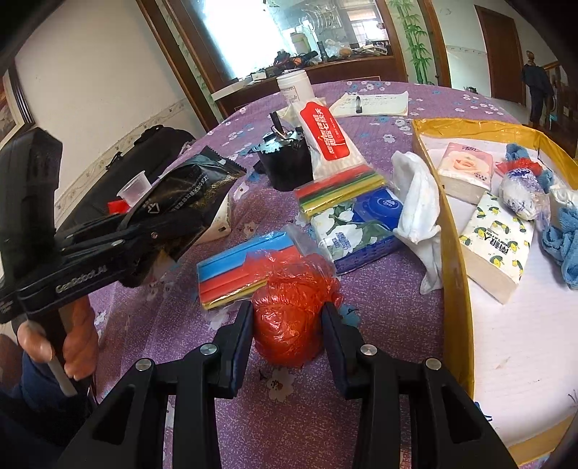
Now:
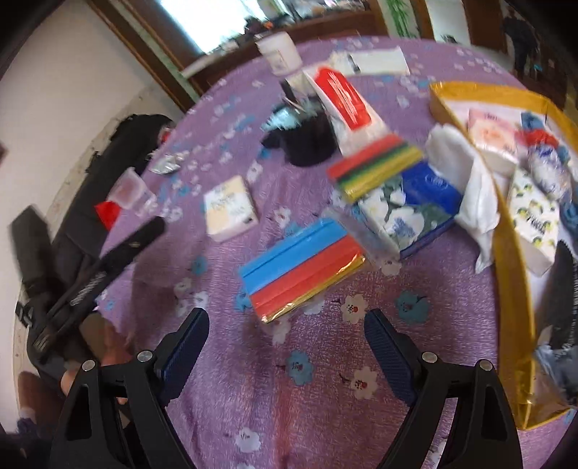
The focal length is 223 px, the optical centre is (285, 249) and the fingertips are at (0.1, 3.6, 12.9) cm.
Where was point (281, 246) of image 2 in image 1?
[235, 249]
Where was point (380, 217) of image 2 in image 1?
[323, 231]
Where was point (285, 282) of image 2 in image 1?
[228, 276]
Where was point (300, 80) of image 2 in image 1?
[289, 112]
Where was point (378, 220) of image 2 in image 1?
[321, 234]
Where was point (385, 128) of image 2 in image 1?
[361, 160]
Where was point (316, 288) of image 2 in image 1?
[252, 285]
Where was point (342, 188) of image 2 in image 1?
[301, 207]
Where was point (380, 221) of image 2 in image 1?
[322, 234]
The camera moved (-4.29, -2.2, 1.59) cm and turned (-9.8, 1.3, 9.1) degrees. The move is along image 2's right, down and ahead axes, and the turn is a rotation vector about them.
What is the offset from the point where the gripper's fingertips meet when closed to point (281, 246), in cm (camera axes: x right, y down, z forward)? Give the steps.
In image 1: (235, 249)
Lens distortion: small
Corrected for the turn = (235, 249) rotated by (9.8, -1.3, -9.1) degrees = (227, 219)
Disparity in x = 227 − 281 = -54 px
Pixels from centre = 227 − 285 = -58 px
Depth = (focal length × move right − pixels from centre × move ahead) ÷ disparity = (223 × (-4.29) − (-58) × 1.59) ÷ (-54) = (-956.67 − (-92.22)) ÷ (-54) = -864.45 ÷ (-54) = 16.0 cm
Right of the camera = (x − centre x) × depth ÷ focal length = (281 − 285) × 16.0 ÷ 223 = -0.3 cm
Down from the camera = (y − centre y) × depth ÷ focal length = (246 − 249) × 16.0 ÷ 223 = -0.2 cm
From the fingertips = (right, down, depth) − fingertips = (-0.3, -0.2, 16.0) − (0.1, 3.6, 12.9) = (-0.4, -3.8, 3.1) cm
Between the fingers? no
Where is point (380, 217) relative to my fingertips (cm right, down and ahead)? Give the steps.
In image 1: (323, 231)
Lens distortion: too large to triangulate
Depth by eye ≈ 13.5 cm
Right of the camera ≈ 6.2 cm
Down from the camera ≈ -2.1 cm
From the fingertips = (right, down, depth) − fingertips = (6.2, -2.1, 13.5) − (0.1, 3.6, 12.9) = (6.1, -5.7, 0.6) cm
Between the fingers? no
